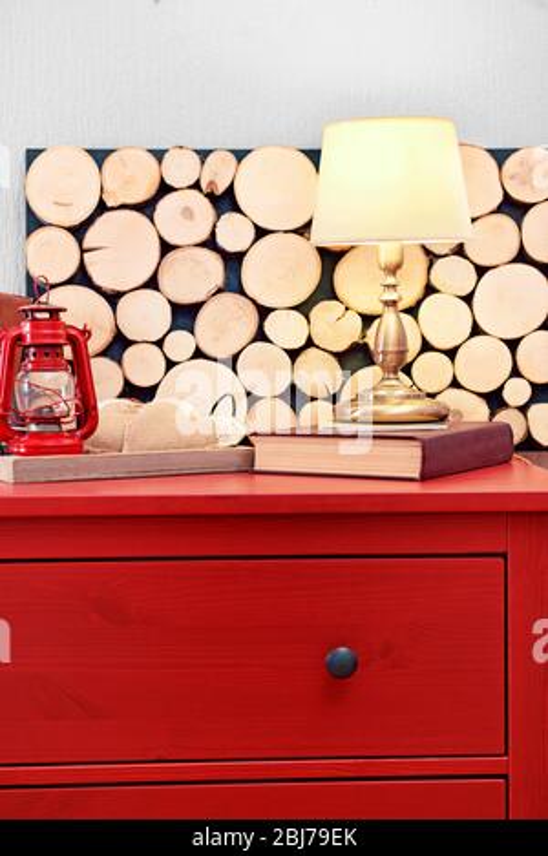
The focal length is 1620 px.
Q: How far back from the lens is the brown book at <386, 451>?
[1] 3.7 m [2] 1.7 m [3] 0.8 m
A: [2]
Q: depth of the brass lamp base at <391, 360>
[1] 1.1 m [2] 0.6 m [3] 2.0 m
A: [3]
Q: What is the direct line distance between the brass lamp base at <391, 360> and the brown book at <386, 451>?
[1] 0.7 m [2] 0.4 m [3] 0.3 m [4] 1.1 m
A: [3]
Q: Which is more close to camera, pixel <35, 426> or pixel <495, 219>?
[1] pixel <35, 426> [2] pixel <495, 219>
A: [1]
Q: Between pixel <172, 331> and the table lamp at <391, 216>, how far is it?
[1] 0.4 m [2] 1.2 m [3] 0.7 m [4] 0.2 m
A: [1]
Q: Please report the distance between the lens and the table lamp.
[1] 1.9 m [2] 3.9 m
A: [1]
Q: Give me the depth of the cut log end at <276, 187>.
[1] 3.6 m [2] 11.1 m [3] 2.1 m [4] 6.4 m
A: [3]
